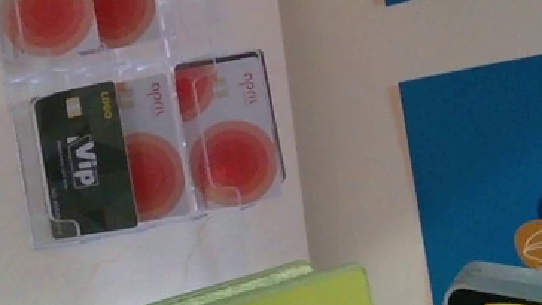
the black VIP card at (76, 119) - width ... 4.9 centimeters.
the black VIP card at (76, 119) estimated length ... 8.4 centimeters.
lens-to-black VIP card at (76, 119) distance ... 34.3 centimeters.
